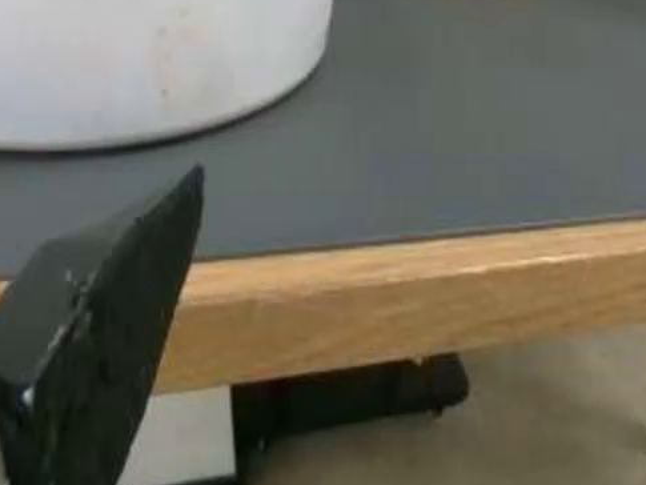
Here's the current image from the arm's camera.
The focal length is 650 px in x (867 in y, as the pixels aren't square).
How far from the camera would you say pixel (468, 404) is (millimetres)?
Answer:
About 1261mm.
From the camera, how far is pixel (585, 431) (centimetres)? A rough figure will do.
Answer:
About 120cm.
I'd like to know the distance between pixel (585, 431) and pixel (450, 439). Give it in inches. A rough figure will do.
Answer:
About 10in.
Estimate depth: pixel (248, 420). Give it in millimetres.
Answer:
About 1170mm.
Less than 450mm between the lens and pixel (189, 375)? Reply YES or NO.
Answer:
YES.
